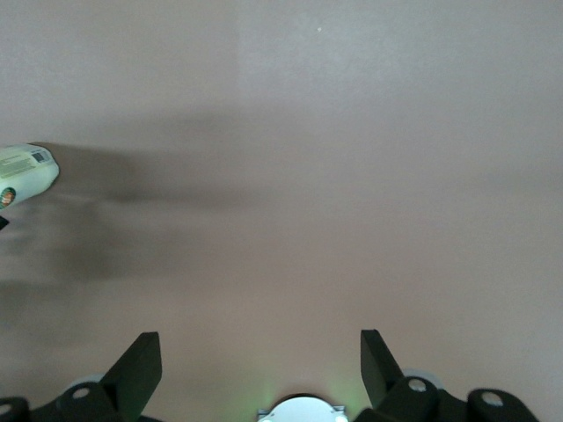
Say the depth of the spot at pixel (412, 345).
66.2 cm from the camera.

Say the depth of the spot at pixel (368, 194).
54.8 cm from the camera.

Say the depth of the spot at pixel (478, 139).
52.3 cm from the camera.

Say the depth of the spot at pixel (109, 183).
52.4 cm from the camera.

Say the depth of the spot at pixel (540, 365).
69.4 cm from the camera.

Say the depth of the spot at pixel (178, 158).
51.5 cm from the camera.

